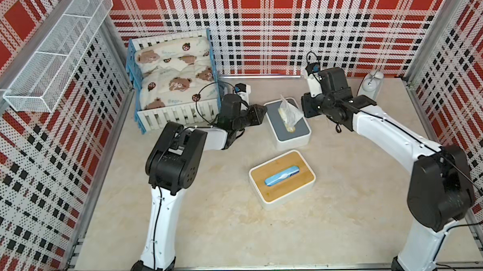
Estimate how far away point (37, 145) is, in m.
0.759
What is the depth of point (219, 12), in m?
1.057
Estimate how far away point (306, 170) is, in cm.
90.9
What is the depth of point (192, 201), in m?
0.901
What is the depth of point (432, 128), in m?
1.132
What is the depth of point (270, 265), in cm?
79.4
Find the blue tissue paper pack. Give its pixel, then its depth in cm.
(274, 179), 89.9 cm
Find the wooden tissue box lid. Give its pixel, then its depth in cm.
(273, 178), 90.0 cm
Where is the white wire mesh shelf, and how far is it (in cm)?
(39, 89), 69.5 cm
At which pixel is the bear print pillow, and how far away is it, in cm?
(179, 71), 114.5 cm
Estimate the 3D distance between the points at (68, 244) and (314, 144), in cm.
81.8
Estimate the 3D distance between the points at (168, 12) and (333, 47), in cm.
64.2
